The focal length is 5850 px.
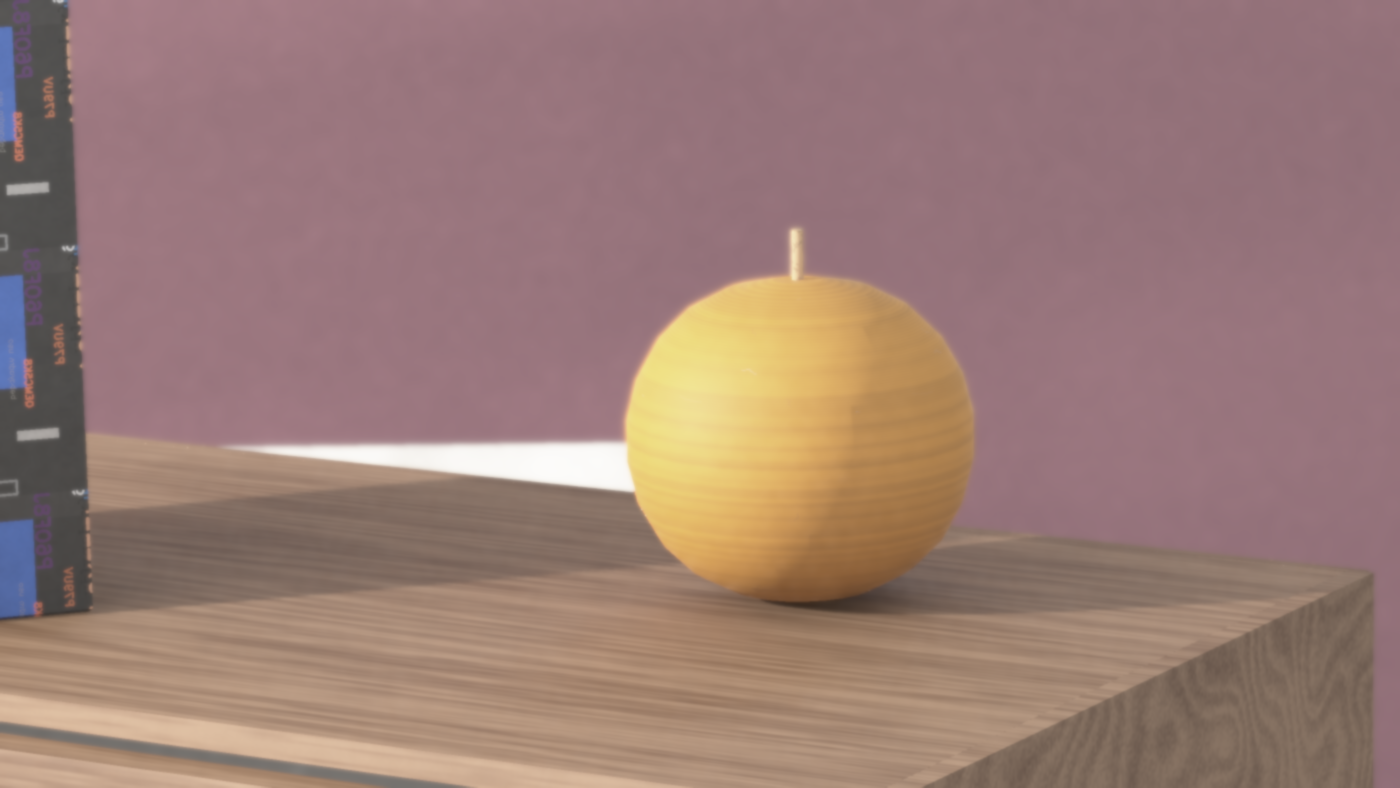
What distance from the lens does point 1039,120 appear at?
5039mm

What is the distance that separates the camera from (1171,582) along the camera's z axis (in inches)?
47.23

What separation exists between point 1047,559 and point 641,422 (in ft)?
0.332

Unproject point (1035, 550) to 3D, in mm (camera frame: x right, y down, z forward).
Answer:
(71, 33, 1232)

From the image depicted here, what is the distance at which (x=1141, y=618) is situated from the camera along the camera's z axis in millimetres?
1169

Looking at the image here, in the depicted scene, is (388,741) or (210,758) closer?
(388,741)

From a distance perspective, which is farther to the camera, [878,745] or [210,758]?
[210,758]

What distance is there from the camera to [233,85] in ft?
14.556

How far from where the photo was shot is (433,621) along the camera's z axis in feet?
3.865

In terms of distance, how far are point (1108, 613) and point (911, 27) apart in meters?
3.764

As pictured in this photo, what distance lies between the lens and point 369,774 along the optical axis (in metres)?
1.335

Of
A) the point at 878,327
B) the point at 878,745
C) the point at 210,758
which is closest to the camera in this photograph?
the point at 878,745

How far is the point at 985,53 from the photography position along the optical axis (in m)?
4.984

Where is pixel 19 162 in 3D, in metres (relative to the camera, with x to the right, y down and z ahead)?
(-0.136, -0.046, 1.170)

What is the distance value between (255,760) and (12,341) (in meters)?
0.202

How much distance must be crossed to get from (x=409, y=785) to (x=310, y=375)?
10.515 ft

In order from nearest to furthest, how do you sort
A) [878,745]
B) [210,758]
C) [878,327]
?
1. [878,745]
2. [878,327]
3. [210,758]

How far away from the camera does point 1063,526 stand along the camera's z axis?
5.126 meters

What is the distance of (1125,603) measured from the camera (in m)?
1.182

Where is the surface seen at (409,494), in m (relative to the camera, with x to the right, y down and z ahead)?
(-0.065, 0.022, 1.300)

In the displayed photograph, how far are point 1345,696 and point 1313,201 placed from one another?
412.8 cm

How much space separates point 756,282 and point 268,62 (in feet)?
10.821

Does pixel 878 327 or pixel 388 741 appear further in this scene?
pixel 878 327
